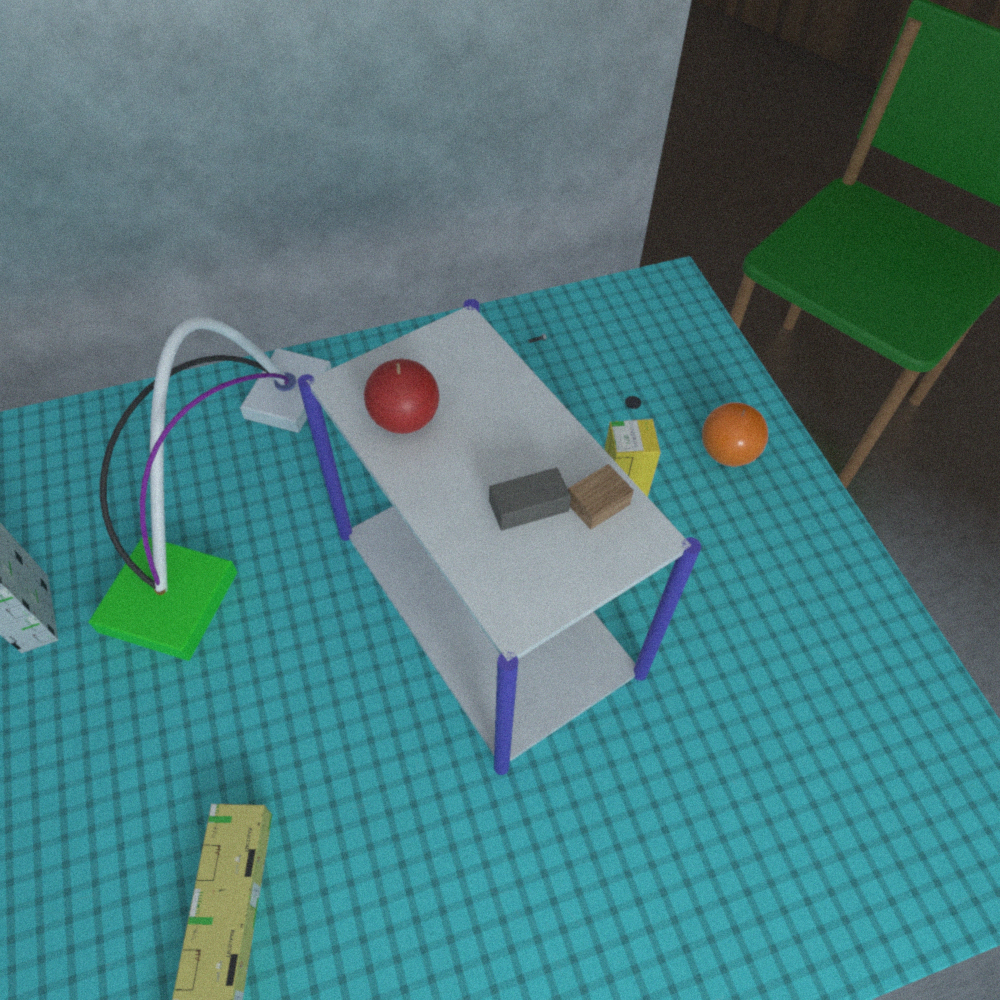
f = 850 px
How much farther the point at (443, 629) is than the point at (463, 344) from the camera: 127 millimeters.
The distance from the camera to the block near (529, 498) is 677 millimeters.
The point at (119, 394) has a depth from the camera of 1110 millimeters.
In this image, the depth of the point at (845, 116) is roughly 2864 millimeters.
Between the point at (227, 95) and the point at (812, 307), the more distant from the lens is the point at (812, 307).
Going straight from the block near (529, 498) to the point at (404, 618) covers 314 millimeters.
